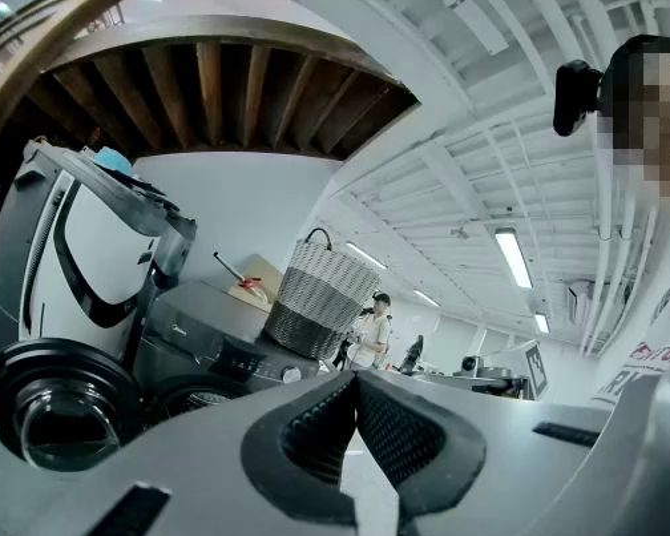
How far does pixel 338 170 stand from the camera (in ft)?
7.127

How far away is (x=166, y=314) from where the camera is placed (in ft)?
1.603

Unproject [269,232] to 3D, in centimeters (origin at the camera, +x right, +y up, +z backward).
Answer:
(-66.8, 36.4, -198.8)

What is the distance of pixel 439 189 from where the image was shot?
6.357ft

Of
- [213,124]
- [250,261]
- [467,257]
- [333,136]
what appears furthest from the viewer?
[467,257]

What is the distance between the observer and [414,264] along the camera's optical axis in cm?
406.1

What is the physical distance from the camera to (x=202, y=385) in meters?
0.517

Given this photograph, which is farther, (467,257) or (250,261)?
(467,257)

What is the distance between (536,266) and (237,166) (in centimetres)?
364.5

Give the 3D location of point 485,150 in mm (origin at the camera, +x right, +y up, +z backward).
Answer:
(1167, 939, -1205)

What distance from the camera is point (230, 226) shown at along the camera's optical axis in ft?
5.849

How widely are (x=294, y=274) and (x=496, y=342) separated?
593.8 cm

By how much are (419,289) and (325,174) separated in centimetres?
387.1

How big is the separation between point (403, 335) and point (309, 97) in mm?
5219

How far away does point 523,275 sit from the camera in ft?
5.759

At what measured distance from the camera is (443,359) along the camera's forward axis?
4903mm

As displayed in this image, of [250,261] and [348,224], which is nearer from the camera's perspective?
[250,261]

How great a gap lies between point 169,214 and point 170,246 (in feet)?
0.697

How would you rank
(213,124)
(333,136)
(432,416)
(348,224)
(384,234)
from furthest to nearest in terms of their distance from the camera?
(348,224), (384,234), (333,136), (213,124), (432,416)

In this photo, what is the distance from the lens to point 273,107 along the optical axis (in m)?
1.234

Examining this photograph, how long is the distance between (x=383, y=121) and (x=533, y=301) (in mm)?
3744

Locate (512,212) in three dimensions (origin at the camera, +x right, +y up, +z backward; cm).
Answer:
(175.6, 57.5, -154.1)

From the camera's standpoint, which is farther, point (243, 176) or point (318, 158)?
point (318, 158)
